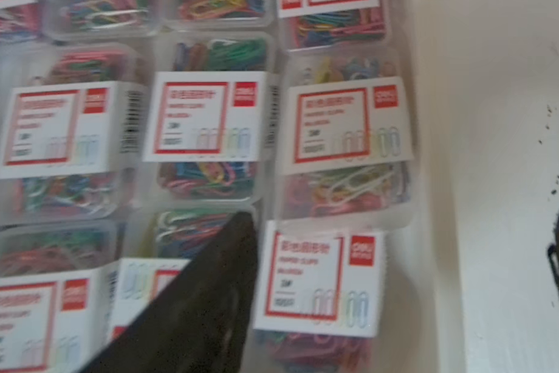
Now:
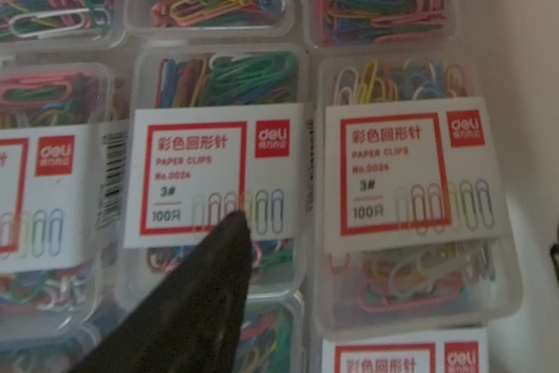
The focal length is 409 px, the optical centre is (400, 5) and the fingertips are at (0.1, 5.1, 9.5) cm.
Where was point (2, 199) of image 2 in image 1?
[61, 128]
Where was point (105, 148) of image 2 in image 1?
[127, 99]
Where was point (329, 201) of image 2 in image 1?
[287, 143]
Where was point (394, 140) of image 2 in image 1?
[335, 105]
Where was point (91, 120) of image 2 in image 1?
[119, 79]
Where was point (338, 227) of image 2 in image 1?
[292, 158]
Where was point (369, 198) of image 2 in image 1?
[315, 140]
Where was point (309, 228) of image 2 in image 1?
[270, 157]
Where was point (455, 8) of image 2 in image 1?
[386, 19]
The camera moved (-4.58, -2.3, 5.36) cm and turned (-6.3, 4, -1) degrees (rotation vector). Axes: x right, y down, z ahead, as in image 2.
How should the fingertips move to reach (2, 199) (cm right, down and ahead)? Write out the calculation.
In image 1: (61, 128)
Lens distortion: small
With the camera's turn undone = (61, 128) rotated by (6.3, -4, 1) degrees = (18, 80)
Disparity in y = 80 - 199 = -119 px
Pixels from centre = 80 - 5 = 75 px
Depth = (focal length * move down - pixels from centre * move ahead) / disparity = (409 * (-2.3) - 75 * 5.36) / (-119) = (-940.7 - 402) / (-119) = -1342.7 / (-119) = 11.3 cm
Right of the camera ≈ -11.0 cm
Down from the camera ≈ 5.0 cm
Offset = (right, down, depth) - fingertips = (-11.0, 5.0, 11.3) - (0.1, 5.1, 9.5) = (-11.1, -0.1, 1.8) cm
Between the fingers? no
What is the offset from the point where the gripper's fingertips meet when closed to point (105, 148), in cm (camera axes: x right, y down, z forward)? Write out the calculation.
In image 1: (127, 99)
Lens distortion: small
With the camera's turn undone = (127, 99) rotated by (6.3, -4, 1) degrees = (88, 51)
Disparity in y = 51 - 148 = -97 px
Pixels from centre = 51 - 5 = 46 px
Depth = (focal length * move down - pixels from centre * move ahead) / disparity = (409 * (-2.3) - 46 * 5.36) / (-97) = (-940.7 - 246.56) / (-97) = -1187.26 / (-97) = 12.2 cm
Right of the camera ≈ -8.8 cm
Down from the camera ≈ 4.0 cm
Offset = (right, down, depth) - fingertips = (-8.8, 4.0, 12.2) - (0.1, 5.1, 9.5) = (-8.9, -1.1, 2.7) cm
Between the fingers? no
